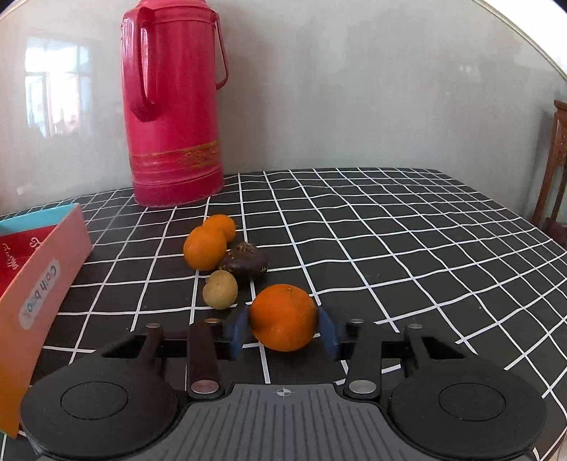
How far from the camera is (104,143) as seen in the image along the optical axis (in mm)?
411

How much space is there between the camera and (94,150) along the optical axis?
0.411 metres

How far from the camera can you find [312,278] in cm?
21.6

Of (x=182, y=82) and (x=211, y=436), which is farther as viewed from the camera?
(x=182, y=82)

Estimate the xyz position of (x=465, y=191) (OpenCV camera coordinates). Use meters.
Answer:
(0.358, -0.081, 0.436)

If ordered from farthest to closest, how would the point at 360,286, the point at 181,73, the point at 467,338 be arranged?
the point at 181,73 → the point at 360,286 → the point at 467,338

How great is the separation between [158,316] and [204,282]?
0.049 meters

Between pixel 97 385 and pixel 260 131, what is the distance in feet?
1.574

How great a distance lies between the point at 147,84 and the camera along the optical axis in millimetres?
262

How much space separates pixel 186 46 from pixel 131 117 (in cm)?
11.9

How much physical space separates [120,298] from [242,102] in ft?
1.275

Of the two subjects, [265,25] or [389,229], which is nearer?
[389,229]

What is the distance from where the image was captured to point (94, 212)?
34.3 centimetres

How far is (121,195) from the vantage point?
39.8 cm

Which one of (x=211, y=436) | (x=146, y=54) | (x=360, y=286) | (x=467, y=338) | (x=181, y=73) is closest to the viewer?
(x=211, y=436)

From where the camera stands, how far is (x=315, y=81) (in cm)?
44.8

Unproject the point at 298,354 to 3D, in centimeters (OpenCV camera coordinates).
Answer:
(0.9, 7.4, 14.8)

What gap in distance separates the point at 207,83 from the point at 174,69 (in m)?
0.057

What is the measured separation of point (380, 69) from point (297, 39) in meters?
0.179

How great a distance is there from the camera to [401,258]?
24.0cm

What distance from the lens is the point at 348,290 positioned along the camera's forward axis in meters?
0.202

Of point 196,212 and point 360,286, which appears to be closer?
point 360,286

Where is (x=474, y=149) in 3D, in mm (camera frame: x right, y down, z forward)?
(522, -231, 576)
